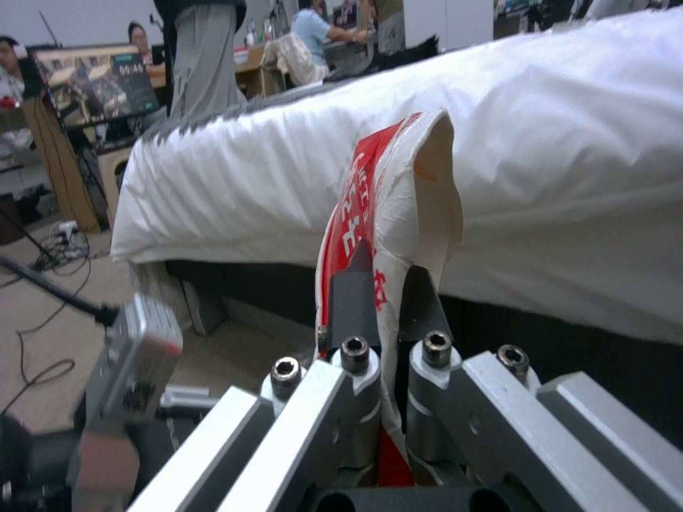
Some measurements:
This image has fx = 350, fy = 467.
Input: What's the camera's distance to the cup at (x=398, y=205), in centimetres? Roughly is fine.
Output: 12 centimetres.
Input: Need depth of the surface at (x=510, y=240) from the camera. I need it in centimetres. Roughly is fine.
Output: 39 centimetres.
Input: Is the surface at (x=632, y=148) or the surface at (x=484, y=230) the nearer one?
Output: The surface at (x=632, y=148).
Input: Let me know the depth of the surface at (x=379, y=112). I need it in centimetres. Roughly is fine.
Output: 46 centimetres.
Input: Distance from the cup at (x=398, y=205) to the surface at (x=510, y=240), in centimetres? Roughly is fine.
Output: 31 centimetres.
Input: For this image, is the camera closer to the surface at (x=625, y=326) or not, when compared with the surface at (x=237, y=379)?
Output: Yes.
